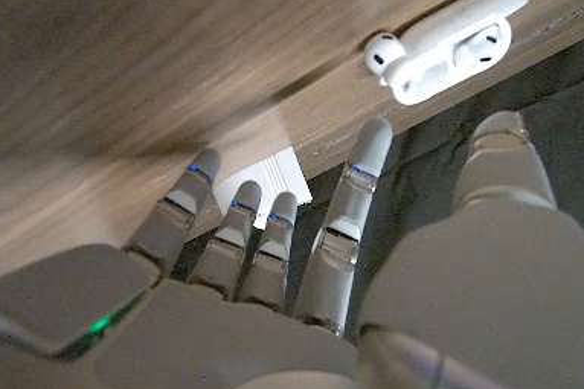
the case located at [449, 38] tip-to-tip length - 6.7 cm
the case located at [449, 38] observed depth - 15.4 cm
